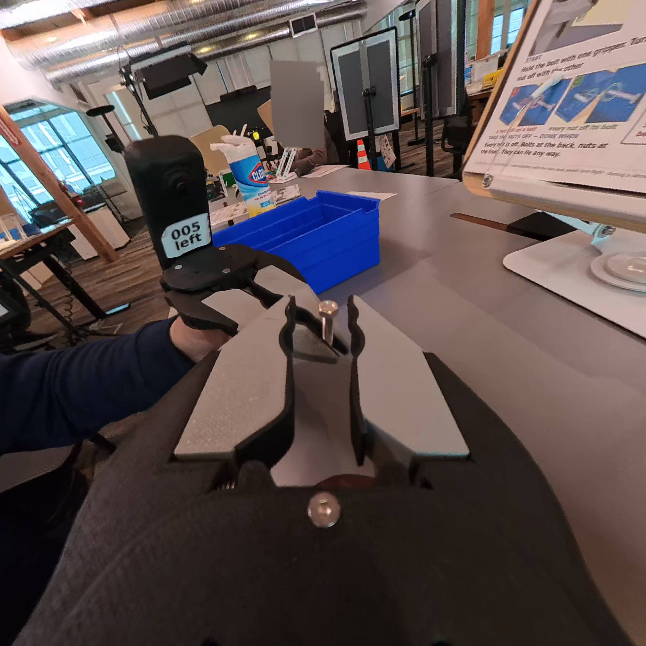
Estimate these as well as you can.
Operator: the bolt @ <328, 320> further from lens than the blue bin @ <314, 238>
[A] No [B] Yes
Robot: A
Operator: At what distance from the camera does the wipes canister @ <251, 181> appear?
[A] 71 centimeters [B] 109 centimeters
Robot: A
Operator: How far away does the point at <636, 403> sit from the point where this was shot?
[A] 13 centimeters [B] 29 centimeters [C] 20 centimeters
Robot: C
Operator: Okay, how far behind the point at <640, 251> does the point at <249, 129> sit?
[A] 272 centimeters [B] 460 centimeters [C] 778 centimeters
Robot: B
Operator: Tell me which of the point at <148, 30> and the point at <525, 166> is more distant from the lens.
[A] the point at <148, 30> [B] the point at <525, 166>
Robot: A
